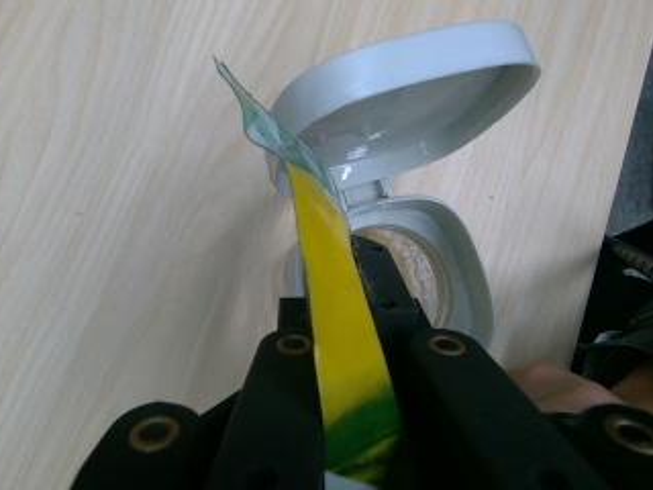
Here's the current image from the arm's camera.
If I'm looking through this camera, how far away is the grey round container @ <458, 276>? No need to be exact.
Answer:
I'd estimate 19cm.
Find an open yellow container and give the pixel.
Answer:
I can't see the open yellow container here.
depth of pixel <570, 25>
No need to be exact.
Answer:
It's roughly 32cm from the lens.
What distance separates pixel <7, 276> from the camera? No need to be exact.
Answer:
The camera is 24cm from pixel <7, 276>.
